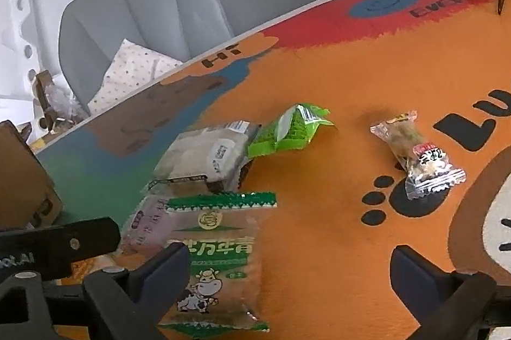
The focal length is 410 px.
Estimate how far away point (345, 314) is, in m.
0.17
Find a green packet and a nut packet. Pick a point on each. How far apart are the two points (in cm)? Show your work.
Green packet: at (300, 121), depth: about 26.8 cm
Nut packet: at (427, 165), depth: about 20.8 cm
Gap across the image: about 7.1 cm
Depth gap = 26.8 - 20.8 = 6.0 cm
Total distance = sqrt(gap across the image^2 + depth gap^2) = sqrt(7.1^2 + 6.0^2) = 9.3 cm
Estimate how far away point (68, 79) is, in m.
0.96
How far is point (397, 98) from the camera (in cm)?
30.2
